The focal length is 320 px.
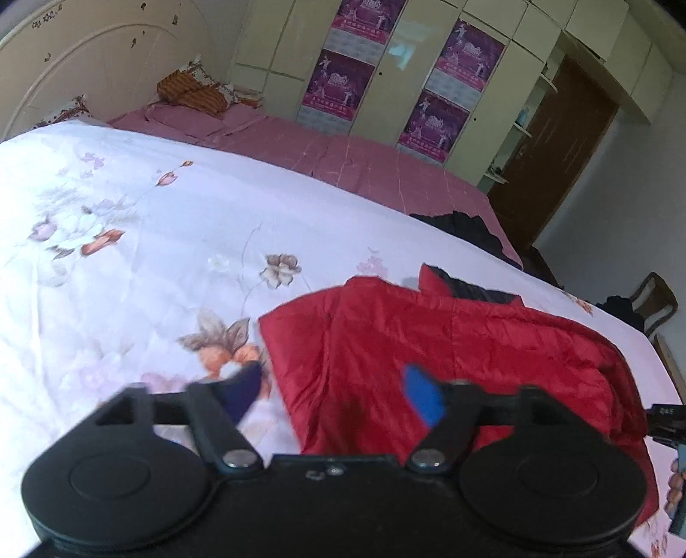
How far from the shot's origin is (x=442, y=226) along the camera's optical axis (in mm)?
1000

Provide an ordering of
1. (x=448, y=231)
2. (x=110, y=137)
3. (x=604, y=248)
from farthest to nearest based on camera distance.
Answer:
(x=604, y=248) → (x=448, y=231) → (x=110, y=137)

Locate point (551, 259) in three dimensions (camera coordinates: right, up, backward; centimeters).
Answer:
(222.5, 33.5, -278.4)

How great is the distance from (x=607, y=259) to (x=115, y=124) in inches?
134.25

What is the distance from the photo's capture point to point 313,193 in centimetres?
43.4

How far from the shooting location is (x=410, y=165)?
1.61 m

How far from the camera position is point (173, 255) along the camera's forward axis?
26.8 cm

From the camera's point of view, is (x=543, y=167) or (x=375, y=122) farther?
(x=543, y=167)

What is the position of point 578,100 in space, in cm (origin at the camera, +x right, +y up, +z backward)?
(222.5, 176.5, -190.9)

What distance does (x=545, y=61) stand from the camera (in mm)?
1474

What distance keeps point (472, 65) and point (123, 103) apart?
6.848 ft

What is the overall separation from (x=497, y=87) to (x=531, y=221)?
5.301 ft

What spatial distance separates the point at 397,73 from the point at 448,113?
1.520ft

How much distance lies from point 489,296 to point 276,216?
0.29m

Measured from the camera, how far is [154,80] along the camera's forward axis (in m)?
1.01

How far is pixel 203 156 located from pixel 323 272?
25.4 centimetres

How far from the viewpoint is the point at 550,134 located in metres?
2.21

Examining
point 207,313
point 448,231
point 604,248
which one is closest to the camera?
point 207,313

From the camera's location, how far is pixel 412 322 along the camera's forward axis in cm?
28.2

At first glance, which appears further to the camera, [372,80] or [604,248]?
[604,248]

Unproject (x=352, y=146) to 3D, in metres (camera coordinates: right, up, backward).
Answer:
(0.073, 0.724, -1.484)

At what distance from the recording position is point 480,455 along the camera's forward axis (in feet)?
0.19

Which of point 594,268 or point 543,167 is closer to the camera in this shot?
point 594,268
